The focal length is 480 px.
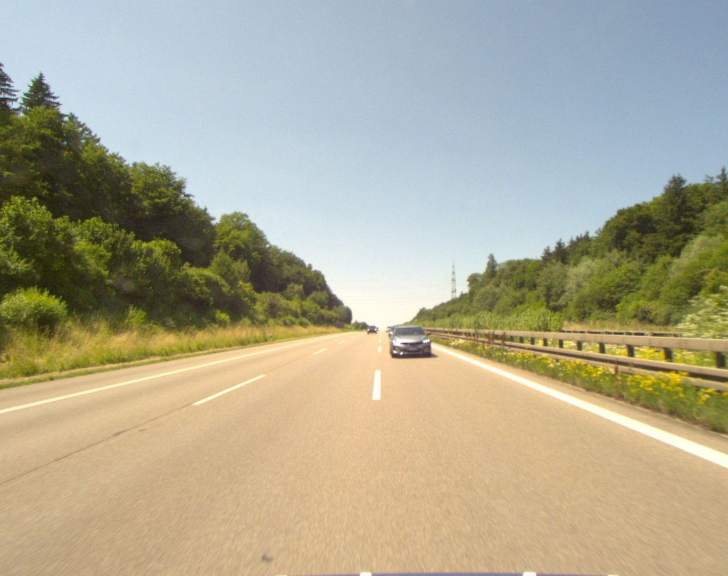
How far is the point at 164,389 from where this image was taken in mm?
13450

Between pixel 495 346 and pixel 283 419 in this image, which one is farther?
pixel 495 346

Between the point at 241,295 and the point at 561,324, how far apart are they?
162 ft

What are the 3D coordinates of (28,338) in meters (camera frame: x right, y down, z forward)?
(-14.68, 2.27, 21.07)

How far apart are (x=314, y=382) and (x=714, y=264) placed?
53.2 m

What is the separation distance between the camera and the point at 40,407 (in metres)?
10.9

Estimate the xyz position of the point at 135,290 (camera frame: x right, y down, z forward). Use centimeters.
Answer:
(-1767, 35, 3765)

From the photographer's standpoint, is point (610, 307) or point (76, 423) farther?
point (610, 307)

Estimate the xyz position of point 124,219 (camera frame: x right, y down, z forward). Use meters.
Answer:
(-38.52, -10.64, 79.02)

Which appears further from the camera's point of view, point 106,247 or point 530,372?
point 106,247

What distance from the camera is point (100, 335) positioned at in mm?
26049

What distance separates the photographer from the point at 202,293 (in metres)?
50.2

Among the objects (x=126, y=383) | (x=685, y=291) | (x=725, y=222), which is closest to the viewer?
(x=126, y=383)

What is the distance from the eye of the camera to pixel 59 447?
7.02 meters

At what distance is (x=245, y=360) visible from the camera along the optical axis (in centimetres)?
2401

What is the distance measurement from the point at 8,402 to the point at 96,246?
21317mm

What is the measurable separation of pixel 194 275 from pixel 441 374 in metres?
40.4

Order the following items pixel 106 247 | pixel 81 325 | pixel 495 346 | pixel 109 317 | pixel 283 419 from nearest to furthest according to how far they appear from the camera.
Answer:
pixel 283 419 → pixel 495 346 → pixel 81 325 → pixel 109 317 → pixel 106 247

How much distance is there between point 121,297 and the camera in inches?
1464

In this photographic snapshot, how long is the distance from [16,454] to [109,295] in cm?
2846

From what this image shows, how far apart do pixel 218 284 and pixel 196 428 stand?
161 feet

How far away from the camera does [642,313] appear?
196 ft

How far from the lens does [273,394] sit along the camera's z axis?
11.9 meters
